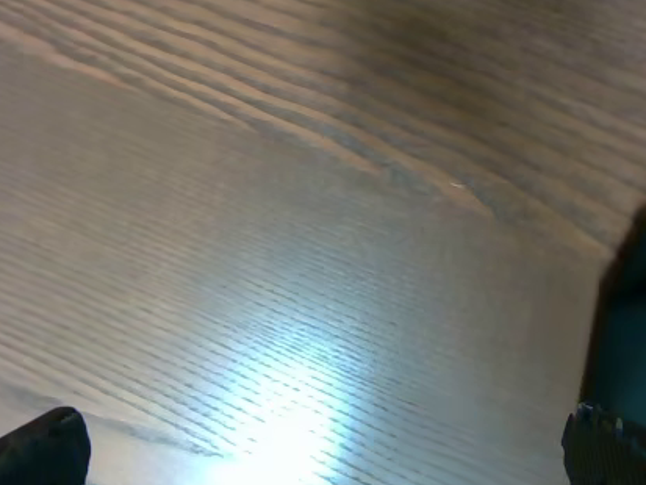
Can you tell how far pixel (x=255, y=94) is from the camera? A rough figure will do. -> 28 centimetres.
Calculate the distance from pixel (x=158, y=83) to pixel (x=105, y=324). A rough figure will do. -> 14 centimetres.
Find the depth of pixel (x=549, y=233). A rough figure will do. -> 27 centimetres.
Pixel (x=105, y=324) — depth? A rough figure will do. -> 30 centimetres.
i need the depth for pixel (x=455, y=196)
A rough figure will do. -> 27 centimetres.
What's the length of the vector from pixel (x=455, y=196) to pixel (x=183, y=138)? A rough figure will do. -> 15 centimetres.
Along the viewing direction, how far away is pixel (x=573, y=393)? A rough figure will do. -> 27 centimetres.
So is pixel (x=183, y=138) further from the camera than 12 centimetres, would you say? -> Yes.
